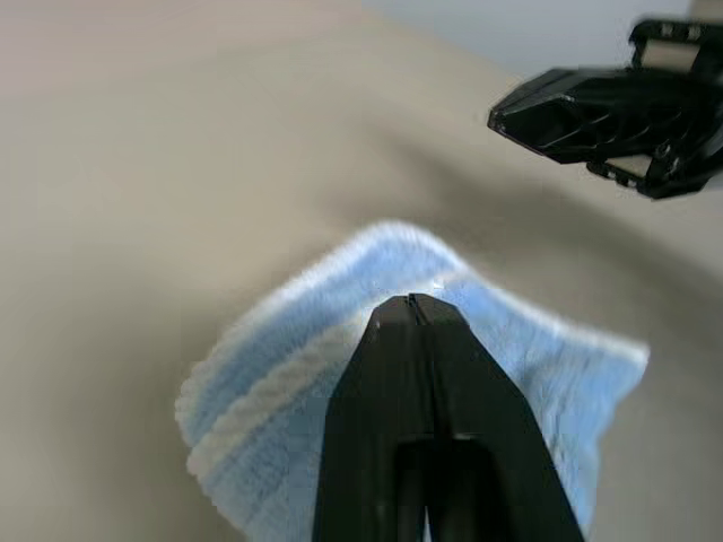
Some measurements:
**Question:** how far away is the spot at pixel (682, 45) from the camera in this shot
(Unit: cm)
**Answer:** around 15.5 cm

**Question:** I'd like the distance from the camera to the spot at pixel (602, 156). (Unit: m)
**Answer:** around 0.168 m

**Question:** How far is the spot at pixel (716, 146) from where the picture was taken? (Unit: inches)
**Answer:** around 6.4 in

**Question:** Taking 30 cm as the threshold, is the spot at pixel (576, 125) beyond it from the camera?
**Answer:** no

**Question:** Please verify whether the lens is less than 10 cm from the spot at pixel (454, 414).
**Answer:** yes

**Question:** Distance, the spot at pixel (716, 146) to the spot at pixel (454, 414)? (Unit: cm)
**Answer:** around 17.0 cm

